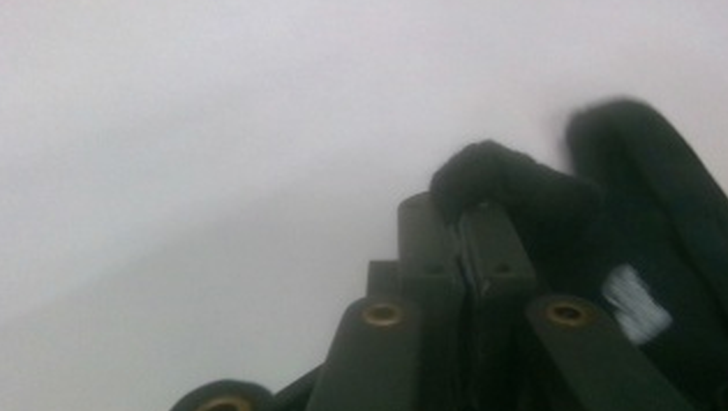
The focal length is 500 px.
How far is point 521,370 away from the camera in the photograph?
0.077 metres

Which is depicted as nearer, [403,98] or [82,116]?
[82,116]

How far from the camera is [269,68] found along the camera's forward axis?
8.83 inches

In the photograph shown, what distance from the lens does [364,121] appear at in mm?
219

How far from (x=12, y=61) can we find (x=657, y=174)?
27.1 cm

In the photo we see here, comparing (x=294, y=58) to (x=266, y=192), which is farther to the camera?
(x=294, y=58)

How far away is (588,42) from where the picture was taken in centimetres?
29.0

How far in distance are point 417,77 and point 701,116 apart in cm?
17.2

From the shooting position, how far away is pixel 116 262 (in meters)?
0.165

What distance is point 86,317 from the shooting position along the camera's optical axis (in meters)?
0.154

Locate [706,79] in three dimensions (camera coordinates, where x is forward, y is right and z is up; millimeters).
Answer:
(296, 213, 79)

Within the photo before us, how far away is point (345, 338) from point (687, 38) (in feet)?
1.174

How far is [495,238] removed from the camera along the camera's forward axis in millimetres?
88

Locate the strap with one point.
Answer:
(486, 174)

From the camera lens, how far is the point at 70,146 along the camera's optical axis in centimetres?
18.4

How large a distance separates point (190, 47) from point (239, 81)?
2.7cm

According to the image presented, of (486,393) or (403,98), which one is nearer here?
(486,393)

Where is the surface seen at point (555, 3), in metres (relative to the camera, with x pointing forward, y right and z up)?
(0.307, 0.121, 0.128)
